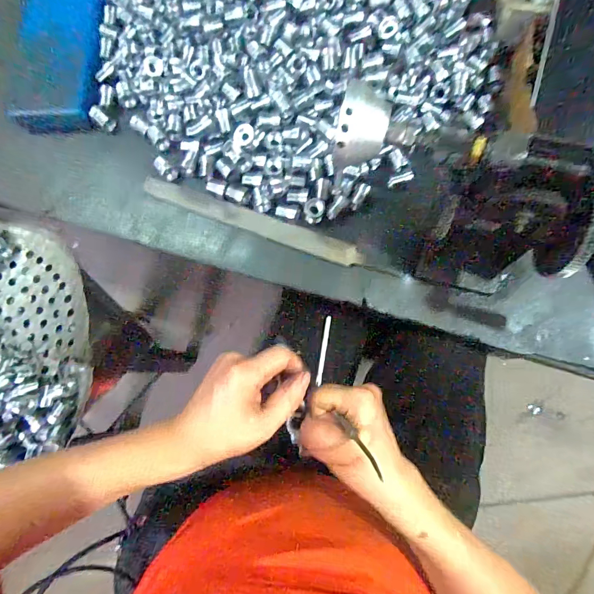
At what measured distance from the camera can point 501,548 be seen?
3.186ft

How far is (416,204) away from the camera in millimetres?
400

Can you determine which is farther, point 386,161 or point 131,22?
point 131,22

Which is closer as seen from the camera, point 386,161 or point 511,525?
point 386,161

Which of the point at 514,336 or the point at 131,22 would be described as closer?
the point at 514,336

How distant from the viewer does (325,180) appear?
15.84 inches

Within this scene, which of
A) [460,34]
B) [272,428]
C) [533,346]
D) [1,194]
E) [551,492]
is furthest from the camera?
[551,492]

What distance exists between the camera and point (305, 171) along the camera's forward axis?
40.1 centimetres

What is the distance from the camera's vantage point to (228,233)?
0.411m

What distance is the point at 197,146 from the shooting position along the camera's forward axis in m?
0.414

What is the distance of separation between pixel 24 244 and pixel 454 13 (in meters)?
0.595

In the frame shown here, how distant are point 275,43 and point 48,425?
0.493 meters

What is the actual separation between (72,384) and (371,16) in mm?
537

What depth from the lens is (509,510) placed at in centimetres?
98.3

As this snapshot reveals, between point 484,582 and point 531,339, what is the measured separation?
0.740ft

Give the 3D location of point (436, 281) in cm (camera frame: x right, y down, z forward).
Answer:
(14.7, -1.7, 39.0)

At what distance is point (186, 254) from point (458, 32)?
1.316 feet

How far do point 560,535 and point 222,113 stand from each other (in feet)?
3.909

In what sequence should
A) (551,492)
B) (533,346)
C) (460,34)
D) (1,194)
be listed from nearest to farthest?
(533,346) → (460,34) → (1,194) → (551,492)

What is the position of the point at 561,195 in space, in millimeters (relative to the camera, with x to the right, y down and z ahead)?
(260, -100, 364)

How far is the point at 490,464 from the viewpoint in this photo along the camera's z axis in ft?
3.357

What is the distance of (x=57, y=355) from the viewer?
430 mm

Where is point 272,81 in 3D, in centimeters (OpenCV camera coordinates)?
(-2.6, -23.4, 40.1)
